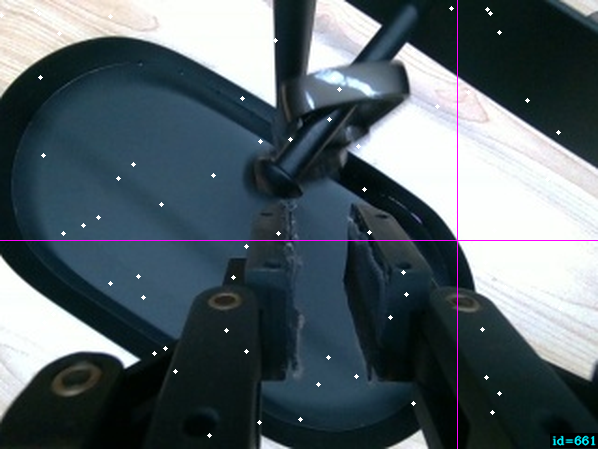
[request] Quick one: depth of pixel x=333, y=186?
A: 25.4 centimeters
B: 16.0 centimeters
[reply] A: 25.4 centimeters
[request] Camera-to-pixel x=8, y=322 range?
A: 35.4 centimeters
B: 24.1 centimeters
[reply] B: 24.1 centimeters
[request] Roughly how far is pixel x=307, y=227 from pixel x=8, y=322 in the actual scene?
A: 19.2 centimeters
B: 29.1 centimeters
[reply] A: 19.2 centimeters
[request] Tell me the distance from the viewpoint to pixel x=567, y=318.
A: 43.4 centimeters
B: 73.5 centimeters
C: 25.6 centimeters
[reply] C: 25.6 centimeters
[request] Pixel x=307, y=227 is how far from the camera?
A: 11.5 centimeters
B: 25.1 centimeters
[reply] B: 25.1 centimeters
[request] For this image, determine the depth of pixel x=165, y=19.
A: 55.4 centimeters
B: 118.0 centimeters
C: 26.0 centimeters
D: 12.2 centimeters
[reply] C: 26.0 centimeters
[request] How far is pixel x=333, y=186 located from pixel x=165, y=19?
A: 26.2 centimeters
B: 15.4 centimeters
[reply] B: 15.4 centimeters
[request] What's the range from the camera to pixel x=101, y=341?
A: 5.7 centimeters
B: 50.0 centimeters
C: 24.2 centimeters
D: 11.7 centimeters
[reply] C: 24.2 centimeters
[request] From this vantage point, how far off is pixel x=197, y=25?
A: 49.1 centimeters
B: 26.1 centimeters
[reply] B: 26.1 centimeters
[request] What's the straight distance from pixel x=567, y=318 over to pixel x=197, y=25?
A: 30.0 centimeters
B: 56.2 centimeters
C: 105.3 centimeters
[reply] A: 30.0 centimeters
